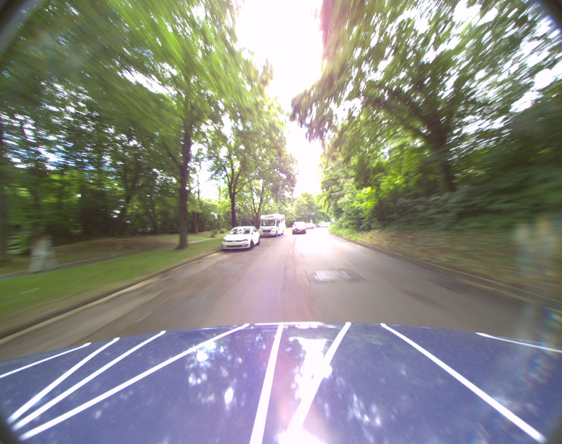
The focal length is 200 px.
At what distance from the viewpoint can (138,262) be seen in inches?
368

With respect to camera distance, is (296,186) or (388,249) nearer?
(388,249)

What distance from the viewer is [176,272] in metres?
7.45

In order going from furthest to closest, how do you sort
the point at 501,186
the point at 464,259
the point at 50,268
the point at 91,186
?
the point at 91,186, the point at 50,268, the point at 501,186, the point at 464,259

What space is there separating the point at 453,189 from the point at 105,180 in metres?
26.8

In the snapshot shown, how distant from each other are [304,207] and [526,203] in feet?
184

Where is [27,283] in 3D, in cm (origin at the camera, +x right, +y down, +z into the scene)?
(-845, 197, 655)

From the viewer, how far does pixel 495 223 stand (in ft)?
21.3

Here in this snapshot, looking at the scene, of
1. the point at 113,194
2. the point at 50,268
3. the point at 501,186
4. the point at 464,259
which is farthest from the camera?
the point at 113,194

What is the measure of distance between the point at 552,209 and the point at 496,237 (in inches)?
54.6

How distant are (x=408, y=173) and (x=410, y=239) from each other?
4.99m

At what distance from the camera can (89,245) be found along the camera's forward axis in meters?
15.8

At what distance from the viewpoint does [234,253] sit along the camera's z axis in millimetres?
11620

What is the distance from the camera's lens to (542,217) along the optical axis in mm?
5817

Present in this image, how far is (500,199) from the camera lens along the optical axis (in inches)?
301

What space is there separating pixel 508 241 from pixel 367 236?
8.45m

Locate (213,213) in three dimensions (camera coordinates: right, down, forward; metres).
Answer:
(-12.31, -2.00, 35.65)

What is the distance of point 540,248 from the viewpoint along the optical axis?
4.84 metres

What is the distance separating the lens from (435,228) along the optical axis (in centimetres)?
882

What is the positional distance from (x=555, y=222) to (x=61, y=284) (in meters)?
13.8

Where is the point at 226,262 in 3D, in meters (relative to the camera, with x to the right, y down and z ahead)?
(-2.55, 1.75, 8.97)

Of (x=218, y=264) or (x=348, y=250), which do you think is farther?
(x=348, y=250)

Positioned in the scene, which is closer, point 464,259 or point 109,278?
point 464,259
